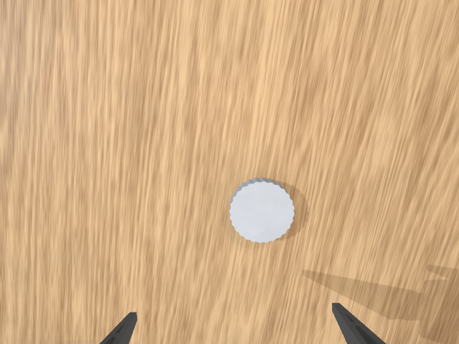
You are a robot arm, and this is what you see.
What's the approach distance from the fingertips to the cap at column 261, row 210? (Unit: centimetres) Just the number.
=> 9
quick one: wrist camera frame, up or down for the fingers to point at the cap at column 261, row 210
=> up
How far left or right should I steer the arm to line up with point column 414, row 206? (Unit: centimetres) Just the number. Positive means left.
=> -15
